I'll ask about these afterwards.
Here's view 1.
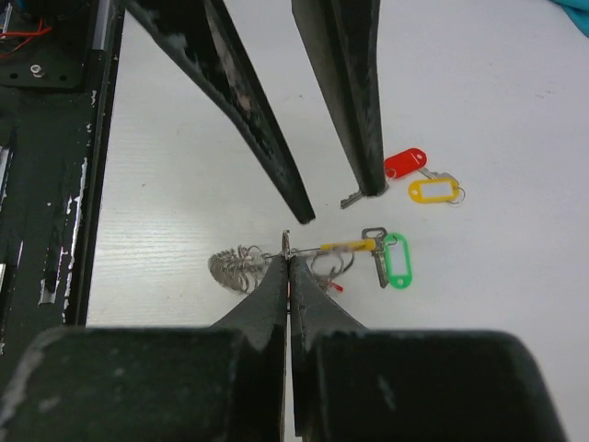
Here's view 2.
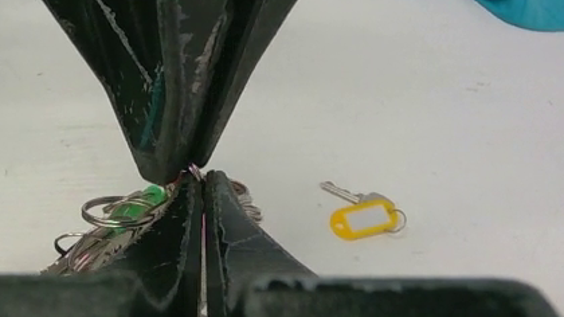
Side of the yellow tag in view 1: right.
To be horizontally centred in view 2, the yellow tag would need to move left.
